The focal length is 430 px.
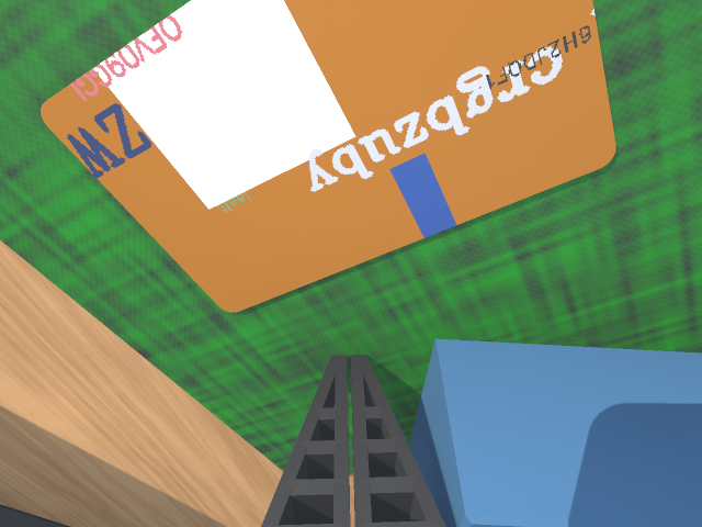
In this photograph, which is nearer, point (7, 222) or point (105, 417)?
point (7, 222)

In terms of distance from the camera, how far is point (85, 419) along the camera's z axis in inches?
5.35

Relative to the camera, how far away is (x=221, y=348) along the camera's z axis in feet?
0.363

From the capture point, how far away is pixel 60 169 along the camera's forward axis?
8.1 cm

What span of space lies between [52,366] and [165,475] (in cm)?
6.3

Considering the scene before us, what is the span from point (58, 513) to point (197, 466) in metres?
0.079

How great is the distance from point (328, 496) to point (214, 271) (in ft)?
0.166

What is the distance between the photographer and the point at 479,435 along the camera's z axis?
0.085 meters

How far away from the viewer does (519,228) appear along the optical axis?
8.6cm

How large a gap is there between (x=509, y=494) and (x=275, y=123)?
0.076m

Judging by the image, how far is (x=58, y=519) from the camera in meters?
0.183

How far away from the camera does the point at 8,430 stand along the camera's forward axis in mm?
141

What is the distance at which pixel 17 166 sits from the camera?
0.265ft

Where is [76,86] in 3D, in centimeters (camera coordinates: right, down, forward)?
(-4.5, -2.9, 7.1)

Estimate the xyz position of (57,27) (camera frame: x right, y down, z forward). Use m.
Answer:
(-0.045, -0.036, 0.066)
